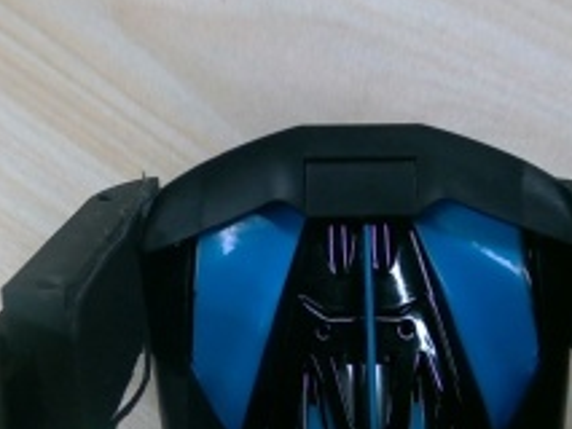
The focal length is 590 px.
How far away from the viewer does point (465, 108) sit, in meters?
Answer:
0.131 meters
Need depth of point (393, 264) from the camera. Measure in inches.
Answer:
3.1 inches
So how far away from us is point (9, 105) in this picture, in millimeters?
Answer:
136 millimeters
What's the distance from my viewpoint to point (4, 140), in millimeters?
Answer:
134 millimeters
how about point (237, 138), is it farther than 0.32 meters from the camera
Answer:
Nope
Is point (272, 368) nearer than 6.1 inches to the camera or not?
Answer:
Yep
